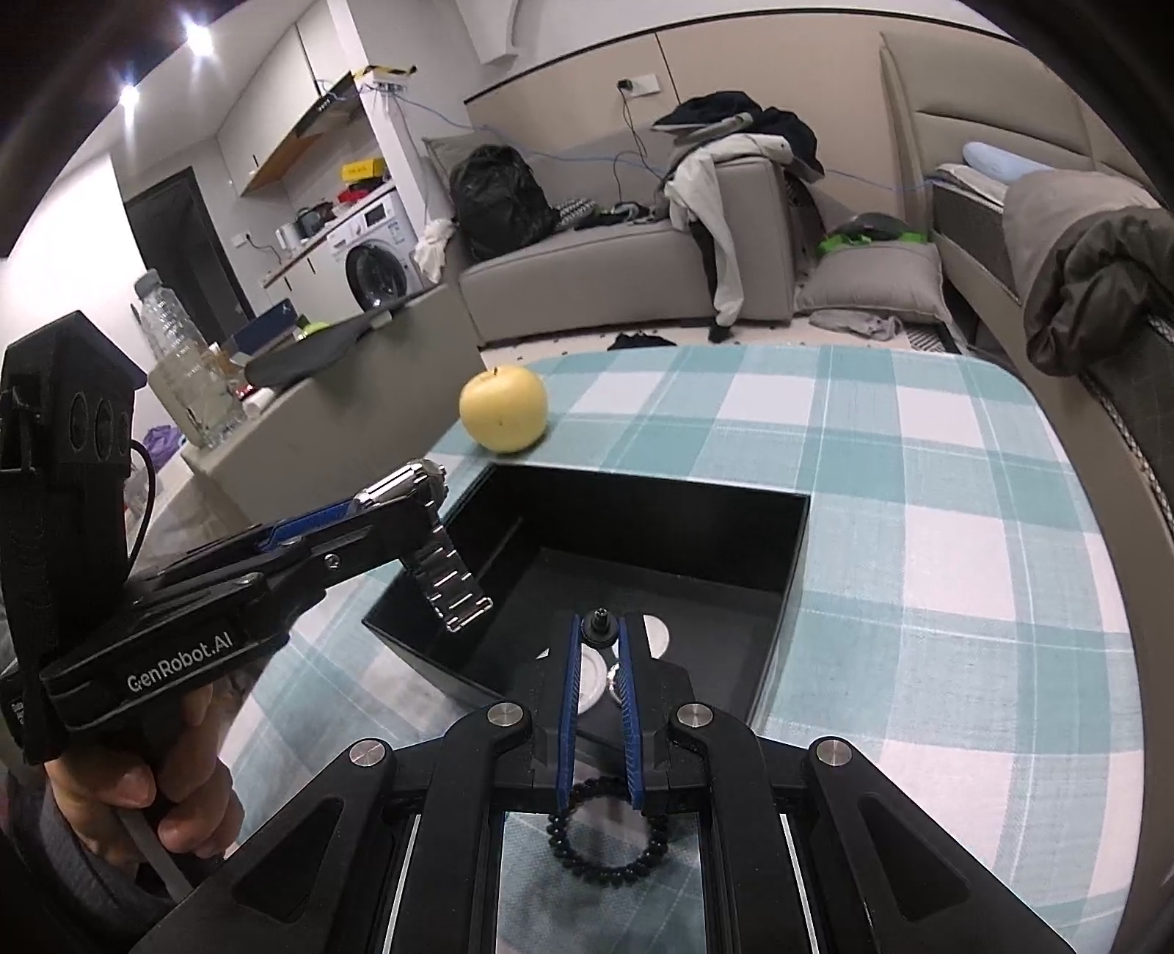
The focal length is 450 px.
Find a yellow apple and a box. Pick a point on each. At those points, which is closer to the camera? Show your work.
Yellow apple: at (503, 402), depth ≈ 34.8 cm
Box: at (706, 558), depth ≈ 22.6 cm
Compare the depths: 22.6 < 34.8
Closer to the camera: box
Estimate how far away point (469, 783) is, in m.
0.060
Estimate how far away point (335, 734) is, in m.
0.226
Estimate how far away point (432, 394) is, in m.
0.491
